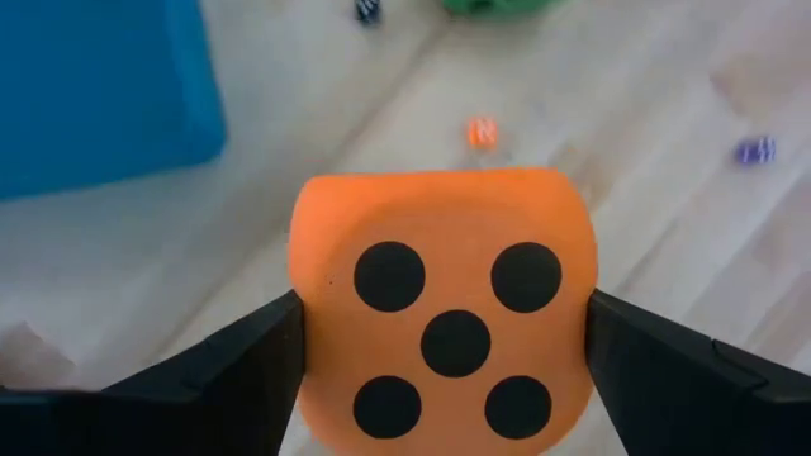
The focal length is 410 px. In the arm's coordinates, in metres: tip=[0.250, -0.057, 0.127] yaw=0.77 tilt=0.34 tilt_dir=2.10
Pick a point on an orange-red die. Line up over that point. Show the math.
Orange-red die: at (444, 259)
Where the gripper would land: (447, 303)
Gap right in the picture ≈ -0.003 m
Gap up in the picture ≈ 0.013 m
Picture right, in the arm's axes = (cos(yaw), sin(yaw)) = (cos(0.77), sin(0.77)) = (0.718, 0.696)
Picture up, in the arm's axes = (-sin(yaw), cos(yaw)) = (-0.696, 0.718)
Move = gap right · picture right + gap up · picture up = -0.003 · (0.718, 0.696) + 0.013 · (-0.696, 0.718) = (-0.011, 0.007) m
New position = tip + move = (0.250, -0.057) + (-0.011, 0.007) = (0.239, -0.050) m
Length of the move = √((-0.011)² + 0.007²) = 0.013 m
Lined up already (within 0.02 m)? 0.013 < 0.02, so yes
